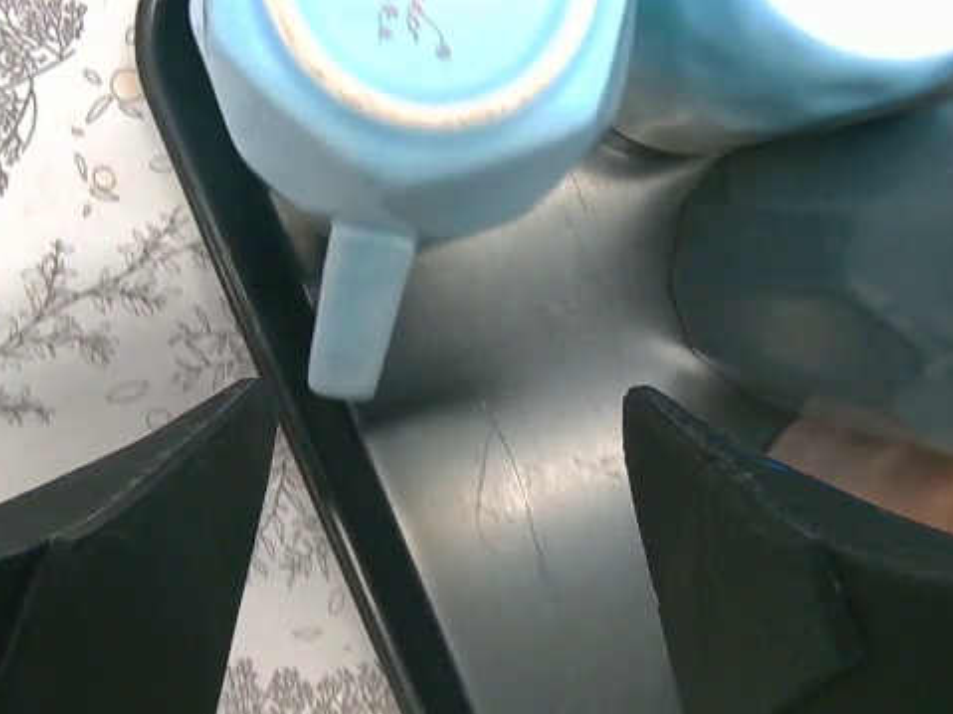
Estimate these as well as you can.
Current distance from fingertips to the light blue mug @ (410, 2) in centimeters?
7 centimeters.

